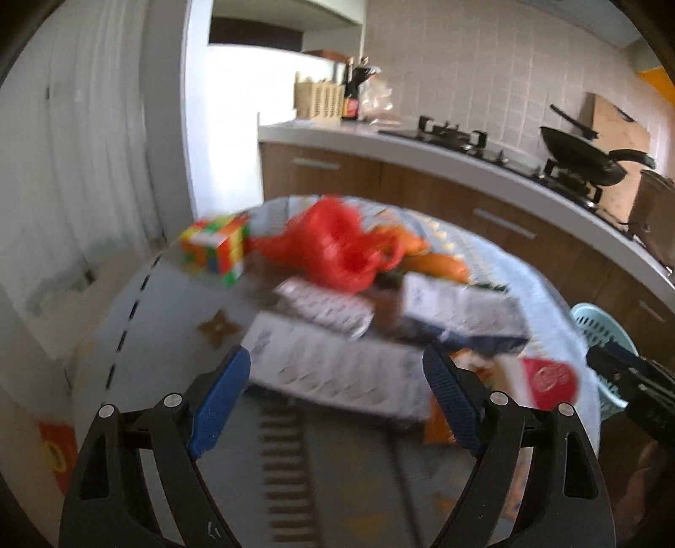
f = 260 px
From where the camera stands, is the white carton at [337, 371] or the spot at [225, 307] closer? The white carton at [337, 371]
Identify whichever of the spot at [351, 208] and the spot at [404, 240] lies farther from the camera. The spot at [404, 240]
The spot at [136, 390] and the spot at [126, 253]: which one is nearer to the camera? The spot at [136, 390]
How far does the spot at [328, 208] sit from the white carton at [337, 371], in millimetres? 125 millimetres
